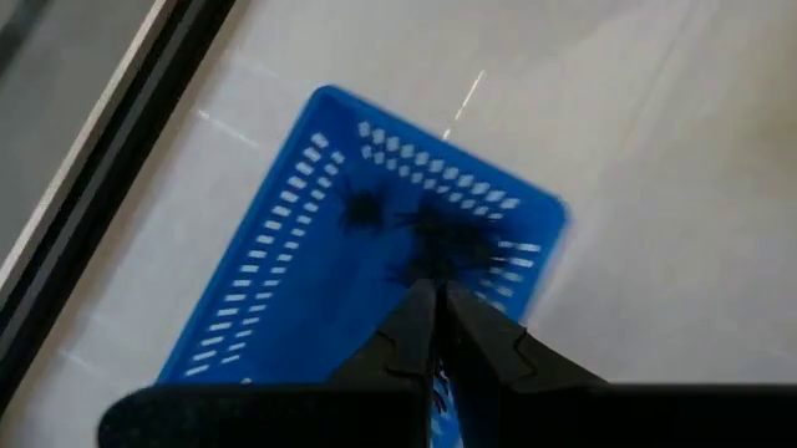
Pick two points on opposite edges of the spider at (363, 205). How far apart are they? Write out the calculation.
Actual size ≈ 2.1 cm
Edge pixels: (344, 205), (384, 205)
Apparent size = 384 − 344 = 40 px
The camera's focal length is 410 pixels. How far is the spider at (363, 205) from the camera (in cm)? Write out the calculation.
Distance from the camera = focal length × actual size / apparent size = 410 × 2.1 / 40 = 21.5 cm
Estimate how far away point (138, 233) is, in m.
0.219
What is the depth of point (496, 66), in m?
0.218
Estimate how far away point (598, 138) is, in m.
0.214
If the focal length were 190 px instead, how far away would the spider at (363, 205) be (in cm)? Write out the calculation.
Distance from the camera = focal length × actual size / apparent size = 190 × 2.1 / 40 = 10.0 cm
